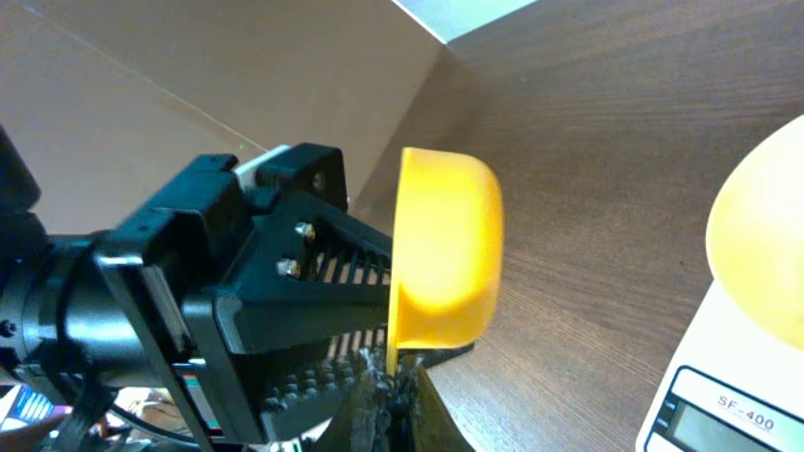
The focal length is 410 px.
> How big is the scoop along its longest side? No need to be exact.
5 cm
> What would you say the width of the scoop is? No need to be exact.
3 cm
